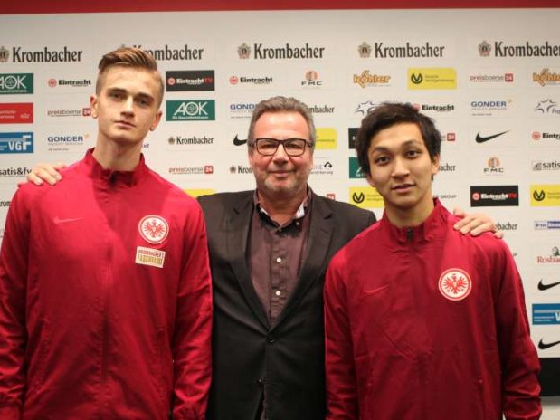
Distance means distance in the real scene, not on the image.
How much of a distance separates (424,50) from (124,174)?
2158 mm

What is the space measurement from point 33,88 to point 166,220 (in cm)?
192

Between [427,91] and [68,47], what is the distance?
2193 mm

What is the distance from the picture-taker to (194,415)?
5.34ft

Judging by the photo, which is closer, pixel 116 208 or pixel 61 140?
pixel 116 208

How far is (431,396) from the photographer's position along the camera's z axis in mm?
1562

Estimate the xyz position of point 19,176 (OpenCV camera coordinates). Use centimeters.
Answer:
(-156, -20, 305)

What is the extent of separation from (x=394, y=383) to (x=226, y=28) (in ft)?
7.63

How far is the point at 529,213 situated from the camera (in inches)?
121

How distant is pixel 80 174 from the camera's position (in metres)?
1.72

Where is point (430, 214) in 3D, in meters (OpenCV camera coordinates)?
(0.51, 0.01, 1.73)

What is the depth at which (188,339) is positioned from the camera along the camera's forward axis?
1711mm

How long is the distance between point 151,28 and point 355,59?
1.25 m

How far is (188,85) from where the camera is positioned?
121 inches

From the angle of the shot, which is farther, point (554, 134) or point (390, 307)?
point (554, 134)

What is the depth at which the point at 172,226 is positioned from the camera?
1.71 metres

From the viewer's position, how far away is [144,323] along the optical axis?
1.61 m

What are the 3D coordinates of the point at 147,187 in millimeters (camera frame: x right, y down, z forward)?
(-457, -76, 1754)

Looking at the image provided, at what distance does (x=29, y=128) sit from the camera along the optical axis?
307 centimetres

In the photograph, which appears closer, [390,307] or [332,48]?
[390,307]

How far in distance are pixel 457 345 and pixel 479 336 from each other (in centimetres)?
9
